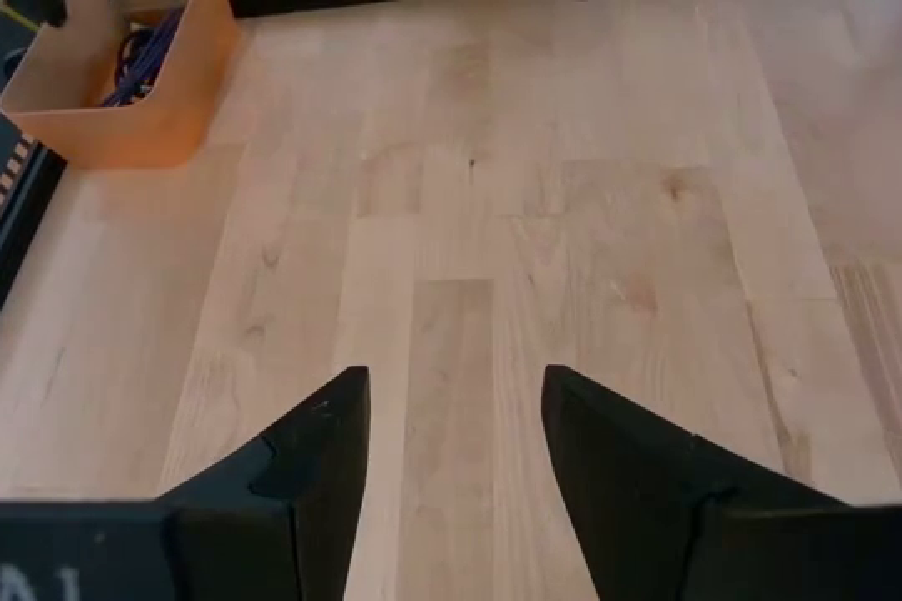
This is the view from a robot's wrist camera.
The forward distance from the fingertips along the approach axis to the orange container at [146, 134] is 30.7cm.
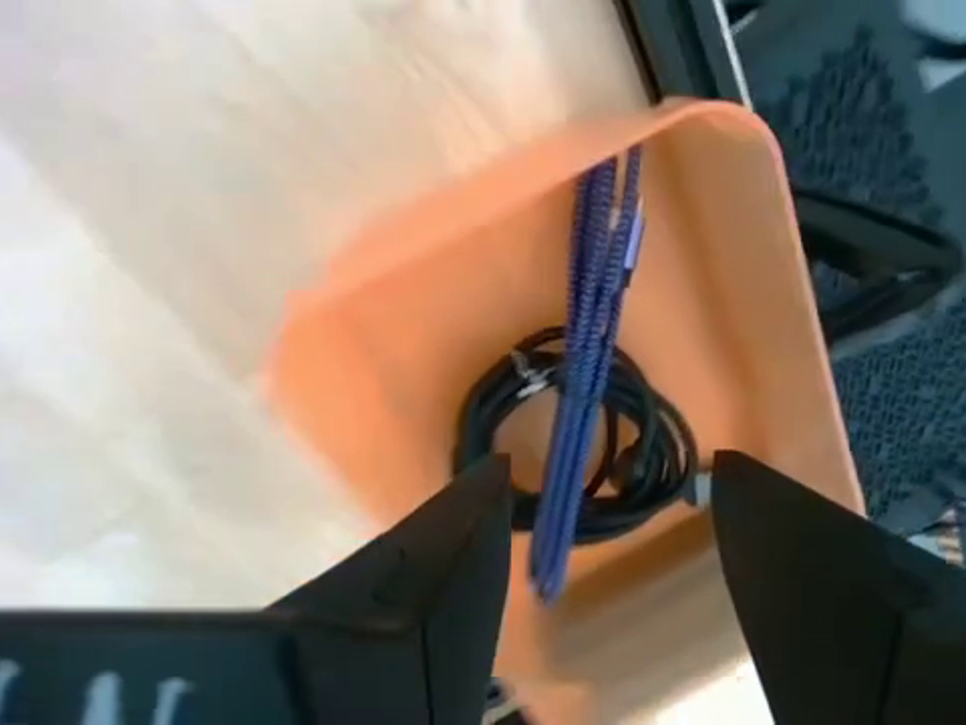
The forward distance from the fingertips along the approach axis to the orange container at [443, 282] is 9.4cm.
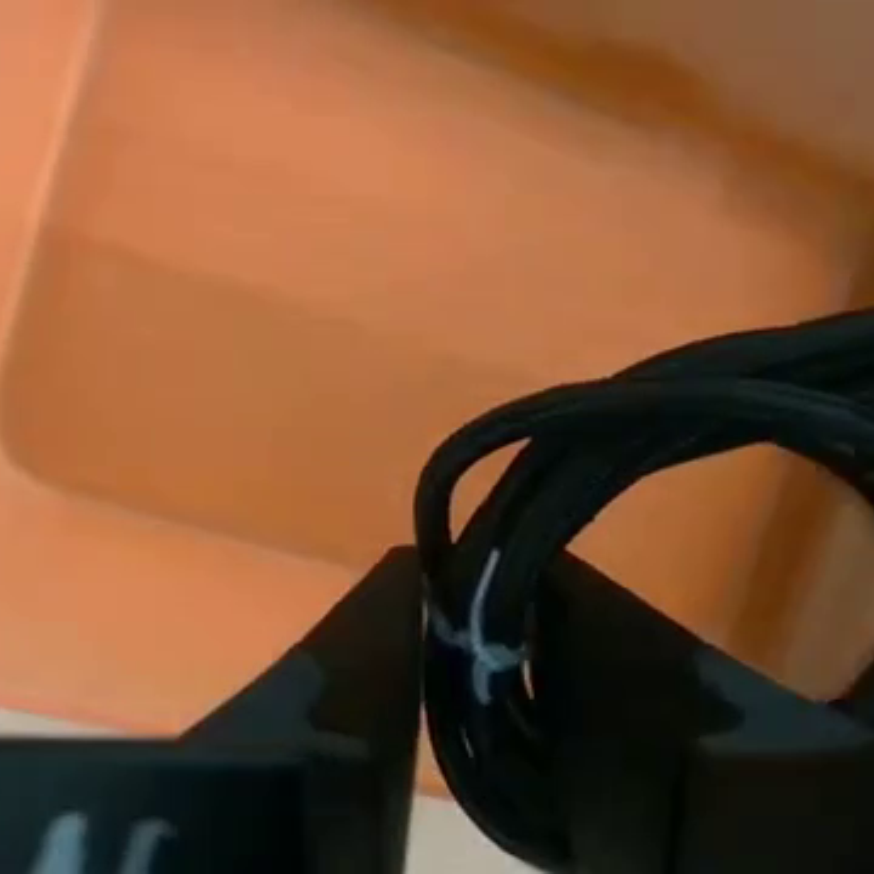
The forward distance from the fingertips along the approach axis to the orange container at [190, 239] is 4.9cm.
